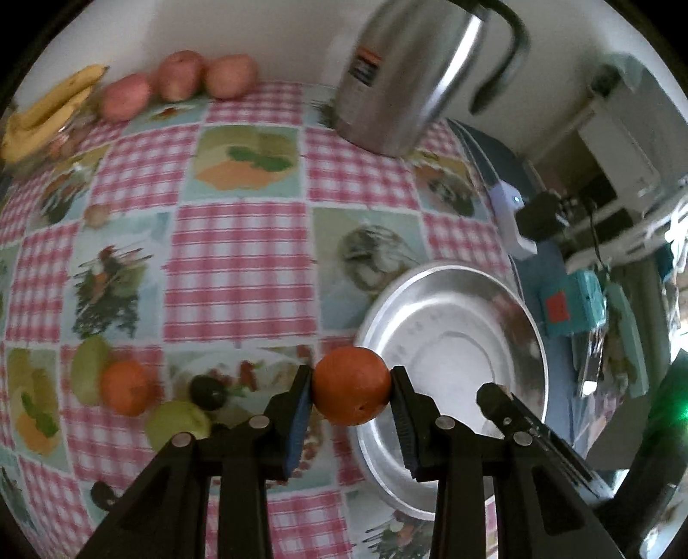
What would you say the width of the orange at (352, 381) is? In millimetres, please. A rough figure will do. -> Something like 33 mm.
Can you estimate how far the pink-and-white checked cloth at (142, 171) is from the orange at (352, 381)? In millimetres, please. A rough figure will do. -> roughly 288 mm
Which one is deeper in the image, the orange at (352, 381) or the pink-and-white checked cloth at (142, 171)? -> The pink-and-white checked cloth is further away.
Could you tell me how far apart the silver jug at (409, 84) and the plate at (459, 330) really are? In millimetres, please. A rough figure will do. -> They're about 259 mm apart.
